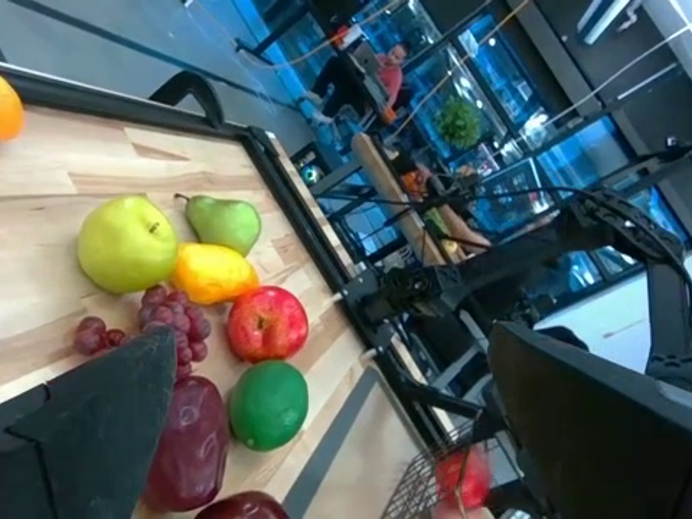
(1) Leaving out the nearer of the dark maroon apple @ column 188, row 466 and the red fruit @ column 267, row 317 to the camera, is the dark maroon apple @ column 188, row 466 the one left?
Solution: No.
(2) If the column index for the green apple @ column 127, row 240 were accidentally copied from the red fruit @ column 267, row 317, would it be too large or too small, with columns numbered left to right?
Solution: Too large.
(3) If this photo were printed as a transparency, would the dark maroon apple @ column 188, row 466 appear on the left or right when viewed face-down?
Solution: Right.
